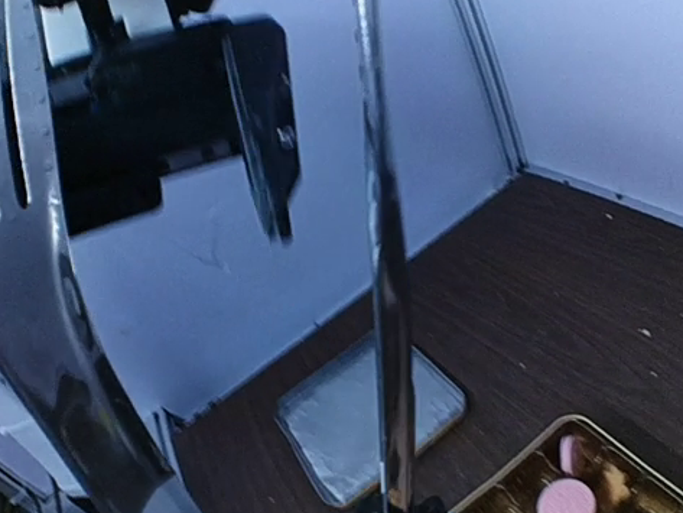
Pixel 120,278 and pixel 673,179: distance?
Options: 3.330 m | 7.018 m | 1.580 m | 0.749 m
Answer: 0.749 m
Give the depth of pixel 679,357 relative to the camera.
Options: 0.404 m | 0.281 m
Answer: 0.404 m
How much is the distance from pixel 158,96 to pixel 324,88?
Options: 1.072 m | 0.240 m | 0.507 m
Answer: 0.507 m
Could you estimate how much farther pixel 673,179 is from the camera than pixel 158,96?
Options: 0.523 m | 0.259 m | 0.368 m
Answer: 0.368 m
Which would the camera see as farther away: pixel 636,503 or pixel 324,88?
Options: pixel 636,503 | pixel 324,88
Answer: pixel 324,88
Give me the depth of pixel 120,278.
Options: 0.621 m | 0.402 m | 0.958 m
Answer: 0.621 m
Determine the distance from pixel 324,138 to pixel 636,503.
Options: 1.122 m | 0.573 m
Answer: 0.573 m
Please tell me the depth of pixel 324,138 as seen from the camera.
Options: 0.348 m | 0.669 m | 0.181 m
Answer: 0.669 m
